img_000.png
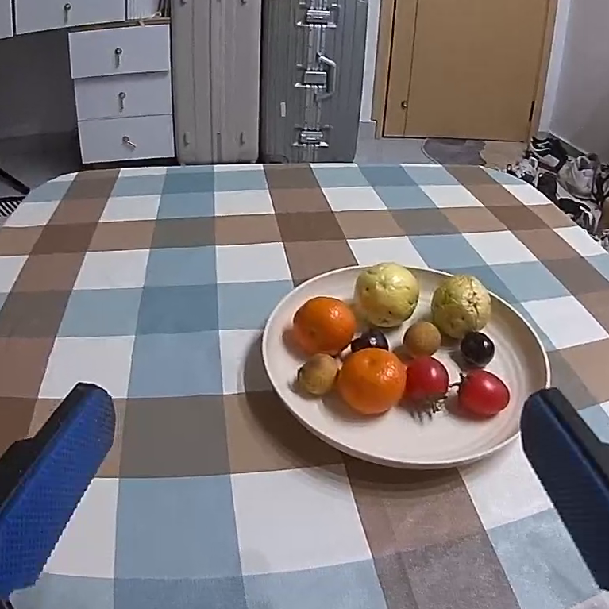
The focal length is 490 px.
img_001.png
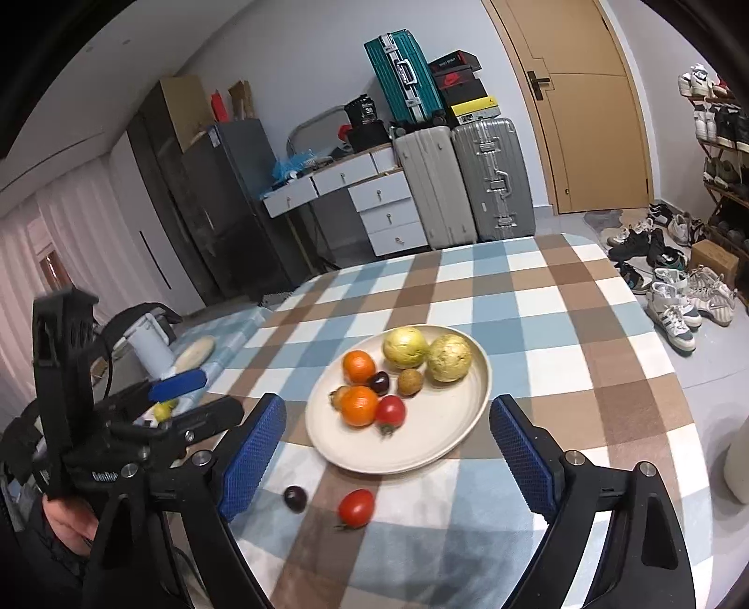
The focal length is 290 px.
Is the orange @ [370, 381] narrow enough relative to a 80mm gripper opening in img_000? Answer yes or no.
yes
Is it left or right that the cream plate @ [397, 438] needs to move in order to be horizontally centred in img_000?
left
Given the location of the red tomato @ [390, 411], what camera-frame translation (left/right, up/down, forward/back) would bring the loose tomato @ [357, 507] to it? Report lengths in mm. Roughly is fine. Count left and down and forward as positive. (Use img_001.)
-26, -62, 69
